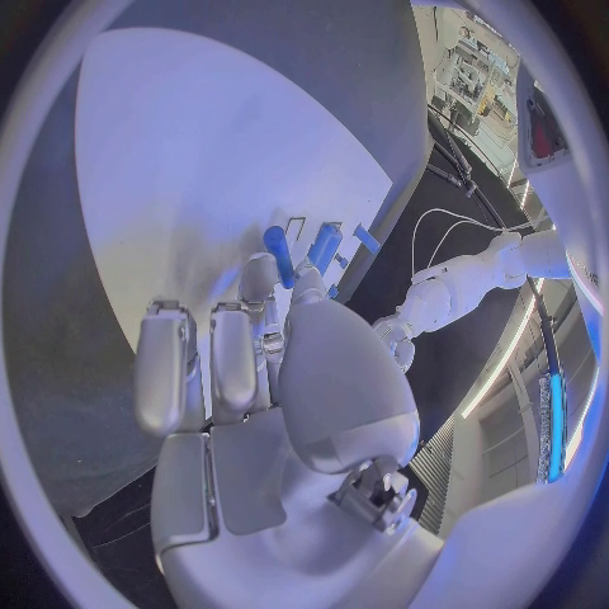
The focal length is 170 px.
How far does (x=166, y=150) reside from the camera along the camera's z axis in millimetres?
46

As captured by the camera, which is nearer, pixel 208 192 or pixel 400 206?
pixel 208 192

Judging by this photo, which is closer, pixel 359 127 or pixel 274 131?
pixel 274 131

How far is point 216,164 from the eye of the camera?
0.221ft

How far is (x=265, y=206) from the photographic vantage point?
10.8 cm

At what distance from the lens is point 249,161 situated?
0.079m

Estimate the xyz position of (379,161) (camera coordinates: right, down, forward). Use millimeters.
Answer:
(112, -156, 189)

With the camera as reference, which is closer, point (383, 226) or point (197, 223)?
point (197, 223)

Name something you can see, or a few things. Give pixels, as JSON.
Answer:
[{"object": "small blue peg", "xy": [274, 254]}]

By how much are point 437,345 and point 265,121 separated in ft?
3.674

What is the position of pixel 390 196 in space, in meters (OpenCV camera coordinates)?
(0.200, -0.188, 0.314)

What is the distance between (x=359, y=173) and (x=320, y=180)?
0.241 feet

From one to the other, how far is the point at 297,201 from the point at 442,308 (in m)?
0.356

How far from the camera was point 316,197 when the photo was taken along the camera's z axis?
14.2cm

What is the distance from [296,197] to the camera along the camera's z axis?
12.4cm

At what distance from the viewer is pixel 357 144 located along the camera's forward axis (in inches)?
5.30

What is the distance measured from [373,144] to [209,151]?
7.25 inches

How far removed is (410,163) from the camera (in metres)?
0.293
